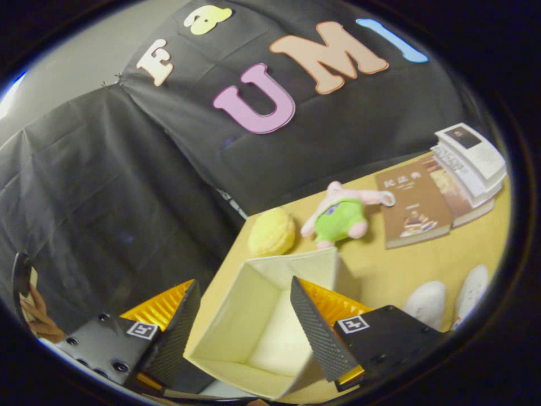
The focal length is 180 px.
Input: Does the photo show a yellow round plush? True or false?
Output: True
